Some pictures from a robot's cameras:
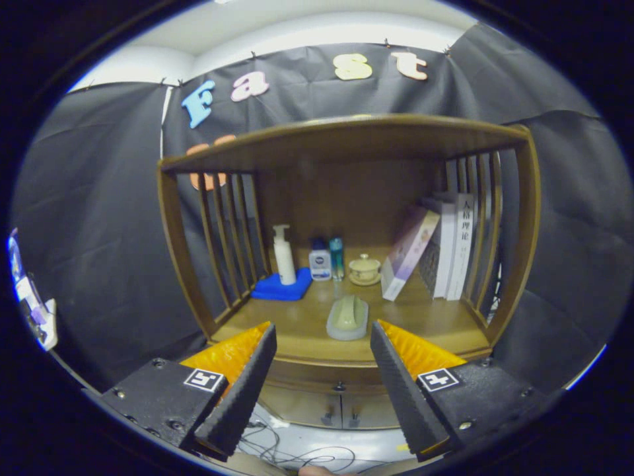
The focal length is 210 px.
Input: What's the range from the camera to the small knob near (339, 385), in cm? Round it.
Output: 29 centimetres
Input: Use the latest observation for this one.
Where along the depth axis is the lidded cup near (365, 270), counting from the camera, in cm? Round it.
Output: 52 centimetres
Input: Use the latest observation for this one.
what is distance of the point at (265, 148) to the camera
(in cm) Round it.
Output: 30 centimetres
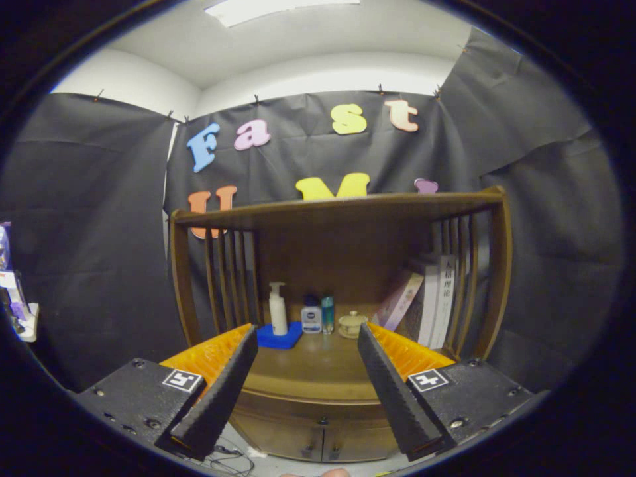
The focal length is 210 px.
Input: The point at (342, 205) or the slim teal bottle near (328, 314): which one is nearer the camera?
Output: the point at (342, 205)
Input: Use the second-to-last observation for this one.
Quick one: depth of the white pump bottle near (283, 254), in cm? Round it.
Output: 56 centimetres
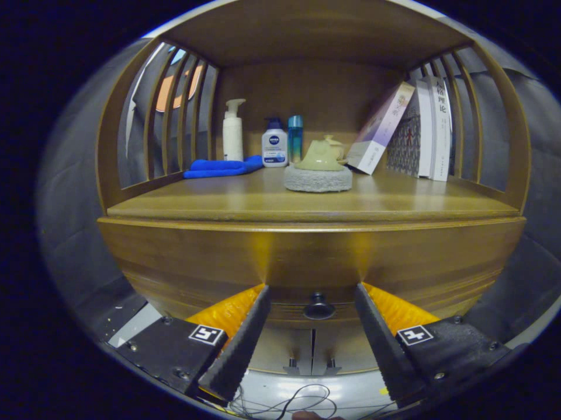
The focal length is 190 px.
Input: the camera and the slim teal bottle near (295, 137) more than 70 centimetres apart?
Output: no
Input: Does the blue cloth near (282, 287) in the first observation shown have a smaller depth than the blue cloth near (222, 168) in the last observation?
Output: no
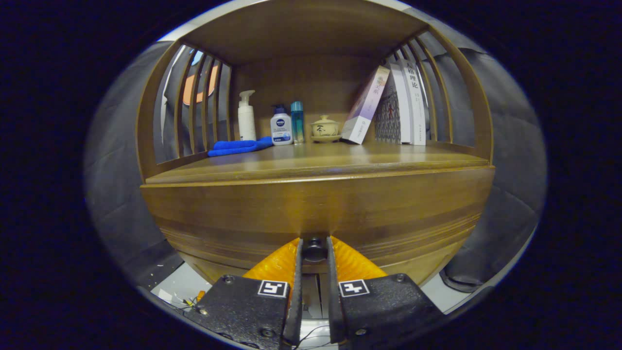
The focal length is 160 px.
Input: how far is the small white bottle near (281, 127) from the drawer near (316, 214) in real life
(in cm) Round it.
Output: 36 centimetres
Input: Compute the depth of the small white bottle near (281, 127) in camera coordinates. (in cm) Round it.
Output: 41 centimetres
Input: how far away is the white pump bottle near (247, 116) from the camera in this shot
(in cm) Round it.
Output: 37 centimetres
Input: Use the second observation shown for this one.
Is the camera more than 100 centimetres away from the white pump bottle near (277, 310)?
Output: no
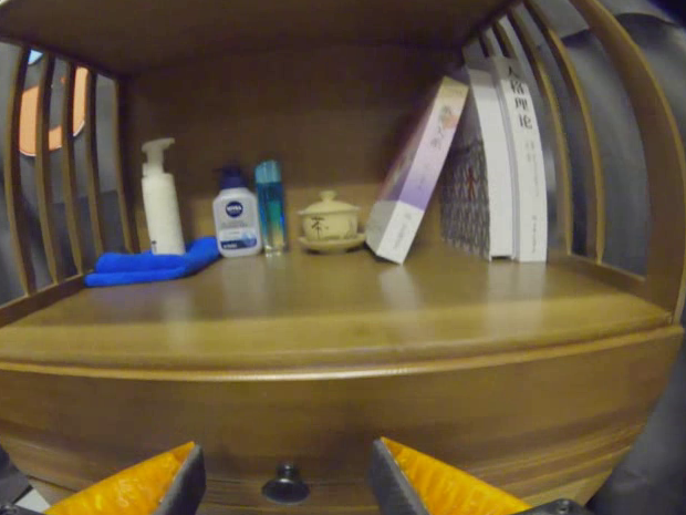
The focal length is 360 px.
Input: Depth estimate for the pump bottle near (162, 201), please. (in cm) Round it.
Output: 41 centimetres
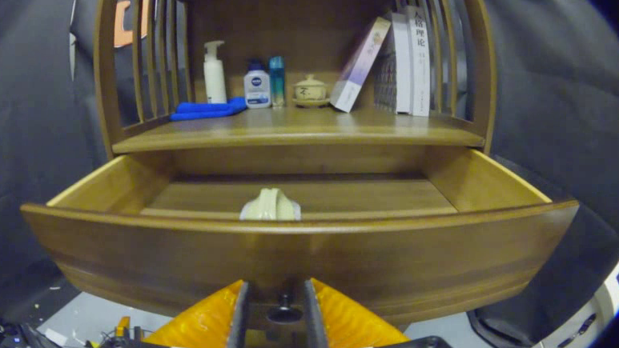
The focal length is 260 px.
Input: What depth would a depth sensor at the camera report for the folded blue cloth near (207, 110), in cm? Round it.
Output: 49 centimetres
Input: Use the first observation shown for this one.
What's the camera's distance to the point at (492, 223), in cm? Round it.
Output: 29 centimetres
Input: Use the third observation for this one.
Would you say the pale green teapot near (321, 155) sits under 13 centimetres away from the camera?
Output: no
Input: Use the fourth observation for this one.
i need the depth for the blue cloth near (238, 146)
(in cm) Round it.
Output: 33 centimetres
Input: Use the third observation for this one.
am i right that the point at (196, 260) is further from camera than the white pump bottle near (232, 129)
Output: no
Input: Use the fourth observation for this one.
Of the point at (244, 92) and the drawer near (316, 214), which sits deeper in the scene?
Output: the point at (244, 92)
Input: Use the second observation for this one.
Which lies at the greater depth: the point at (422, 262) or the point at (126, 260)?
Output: the point at (126, 260)
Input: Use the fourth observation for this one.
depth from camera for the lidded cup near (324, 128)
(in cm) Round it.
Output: 38 centimetres
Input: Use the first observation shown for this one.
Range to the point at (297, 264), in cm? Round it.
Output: 65 centimetres
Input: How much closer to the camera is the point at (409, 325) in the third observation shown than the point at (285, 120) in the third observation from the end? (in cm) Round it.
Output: 35 centimetres
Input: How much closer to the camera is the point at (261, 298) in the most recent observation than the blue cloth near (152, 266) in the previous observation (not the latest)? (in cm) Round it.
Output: 20 centimetres
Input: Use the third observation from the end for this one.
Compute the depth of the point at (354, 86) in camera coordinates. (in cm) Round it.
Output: 41 centimetres
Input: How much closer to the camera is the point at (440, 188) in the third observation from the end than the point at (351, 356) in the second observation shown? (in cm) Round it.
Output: 32 centimetres
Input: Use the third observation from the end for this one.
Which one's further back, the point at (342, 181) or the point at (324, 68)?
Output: the point at (324, 68)
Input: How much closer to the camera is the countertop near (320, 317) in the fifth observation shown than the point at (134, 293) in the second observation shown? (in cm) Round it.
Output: 55 centimetres
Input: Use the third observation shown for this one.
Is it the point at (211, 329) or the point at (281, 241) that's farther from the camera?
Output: the point at (281, 241)
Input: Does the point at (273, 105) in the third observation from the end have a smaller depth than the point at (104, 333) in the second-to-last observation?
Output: no
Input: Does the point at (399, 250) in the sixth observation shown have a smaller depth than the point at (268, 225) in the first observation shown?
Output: yes
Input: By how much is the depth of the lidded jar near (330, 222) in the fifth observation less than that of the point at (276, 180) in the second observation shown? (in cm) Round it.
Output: 56 centimetres
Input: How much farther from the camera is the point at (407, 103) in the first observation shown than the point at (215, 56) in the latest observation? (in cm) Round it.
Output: 18 centimetres
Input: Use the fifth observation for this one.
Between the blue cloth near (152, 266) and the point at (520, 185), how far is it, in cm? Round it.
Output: 41 centimetres
